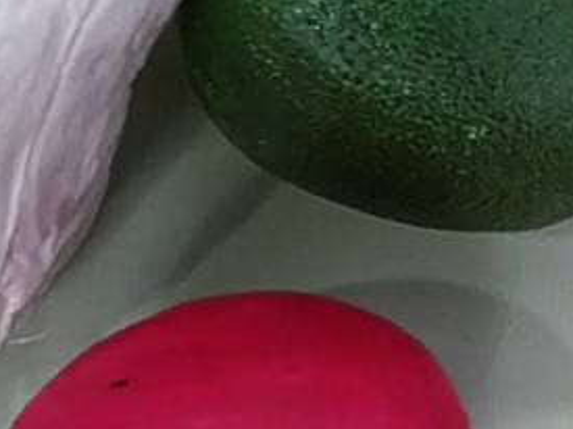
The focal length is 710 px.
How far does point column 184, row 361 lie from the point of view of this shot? 8.2 centimeters or so.
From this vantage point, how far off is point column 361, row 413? Around 7.8 centimeters.
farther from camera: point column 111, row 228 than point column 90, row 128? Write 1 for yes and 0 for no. 1
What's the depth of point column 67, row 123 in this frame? 9.0 centimeters, roughly.
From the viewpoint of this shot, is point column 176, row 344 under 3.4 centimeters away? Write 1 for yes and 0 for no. 0
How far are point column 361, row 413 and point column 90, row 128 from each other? Estimated: 5.2 centimeters.
